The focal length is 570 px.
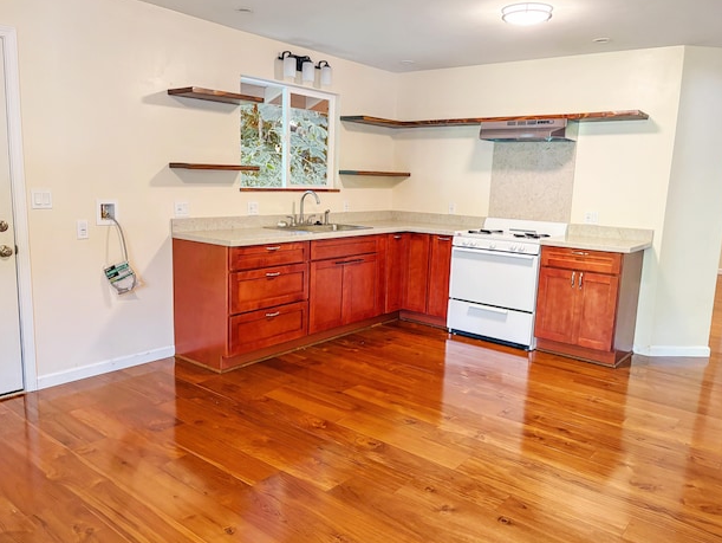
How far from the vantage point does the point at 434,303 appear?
5.07 meters

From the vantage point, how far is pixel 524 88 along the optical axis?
16.0 ft

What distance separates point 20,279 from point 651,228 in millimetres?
4314

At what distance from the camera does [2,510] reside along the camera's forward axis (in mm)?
2165

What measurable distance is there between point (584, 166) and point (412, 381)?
2.33 meters

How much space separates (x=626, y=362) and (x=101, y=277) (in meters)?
3.76

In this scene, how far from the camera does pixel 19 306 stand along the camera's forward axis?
10.6ft

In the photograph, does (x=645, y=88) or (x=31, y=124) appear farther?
(x=645, y=88)

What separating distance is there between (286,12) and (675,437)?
3.36 metres

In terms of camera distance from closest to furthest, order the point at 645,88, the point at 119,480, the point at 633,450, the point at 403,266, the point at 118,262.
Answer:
the point at 119,480
the point at 633,450
the point at 118,262
the point at 645,88
the point at 403,266

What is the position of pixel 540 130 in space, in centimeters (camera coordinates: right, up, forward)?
(140, 109, 444)

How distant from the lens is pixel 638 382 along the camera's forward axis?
387 centimetres

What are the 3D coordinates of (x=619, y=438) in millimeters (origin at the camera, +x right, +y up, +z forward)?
(1349, -868, 2991)

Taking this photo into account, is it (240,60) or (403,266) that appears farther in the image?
(403,266)

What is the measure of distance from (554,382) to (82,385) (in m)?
3.01

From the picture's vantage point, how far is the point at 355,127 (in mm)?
5297

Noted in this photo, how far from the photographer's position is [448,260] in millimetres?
4938

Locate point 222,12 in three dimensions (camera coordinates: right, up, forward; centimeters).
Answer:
(-90, 168, 368)

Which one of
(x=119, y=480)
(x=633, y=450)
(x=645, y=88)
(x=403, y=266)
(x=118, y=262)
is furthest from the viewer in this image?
(x=403, y=266)

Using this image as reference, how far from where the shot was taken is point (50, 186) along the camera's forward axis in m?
3.26

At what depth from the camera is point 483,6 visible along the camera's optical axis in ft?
11.0

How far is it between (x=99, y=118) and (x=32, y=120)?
0.39 m

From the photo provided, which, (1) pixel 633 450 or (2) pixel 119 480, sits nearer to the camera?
(2) pixel 119 480
